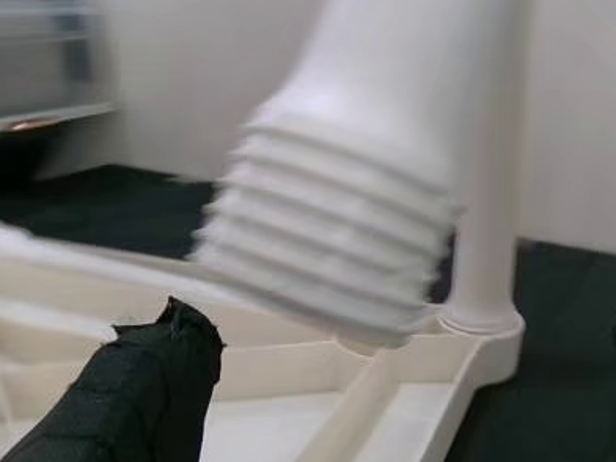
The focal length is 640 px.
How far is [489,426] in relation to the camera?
1.063ft

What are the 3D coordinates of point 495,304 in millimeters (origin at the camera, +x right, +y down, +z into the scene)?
(112, 44, 370)

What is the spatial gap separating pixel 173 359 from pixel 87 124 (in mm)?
911

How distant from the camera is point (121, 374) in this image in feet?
0.249

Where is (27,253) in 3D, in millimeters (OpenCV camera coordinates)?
(-222, 19, 531)

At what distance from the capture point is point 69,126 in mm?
914

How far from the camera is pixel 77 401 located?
72 millimetres

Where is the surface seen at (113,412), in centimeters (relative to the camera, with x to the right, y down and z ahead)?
(-2.1, 1.9, 6.9)

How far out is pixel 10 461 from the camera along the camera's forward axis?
0.065 m

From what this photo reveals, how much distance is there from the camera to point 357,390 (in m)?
0.310

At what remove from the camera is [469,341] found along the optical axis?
0.351 meters

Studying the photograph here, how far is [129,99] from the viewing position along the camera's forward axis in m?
0.907

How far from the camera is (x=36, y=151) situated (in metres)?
0.877
